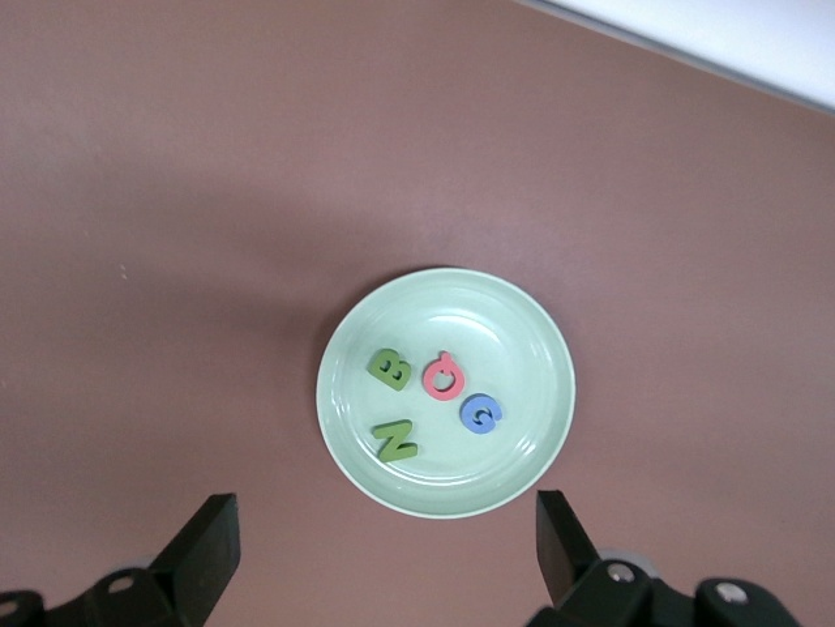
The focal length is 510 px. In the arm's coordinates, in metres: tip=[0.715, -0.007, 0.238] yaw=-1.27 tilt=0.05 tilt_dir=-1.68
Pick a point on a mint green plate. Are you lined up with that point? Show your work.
Mint green plate: pixel (467, 314)
Going straight down, the gripper lands at: (390, 353)
Offset right in the image ≈ 0.061 m
Offset up in the image ≈ 0.028 m
Image right, in the arm's axes = (cos(yaw), sin(yaw)) = (cos(-1.27), sin(-1.27)) = (0.296, -0.955)
Image up, in the arm's axes = (-sin(yaw), cos(yaw)) = (0.955, 0.296)
Move = offset right × image right + offset up × image up = 0.061 × (0.296, -0.955) + 0.028 × (0.955, 0.296) = (0.045, -0.050) m
Target = tip + move = (0.715, -0.007) + (0.045, -0.050) = (0.760, -0.057) m
Length of the move = √(0.045² + (-0.050)²) = 0.067 m
Lined up (within 0.02 m)? 0.067 ≥ 0.02, so no
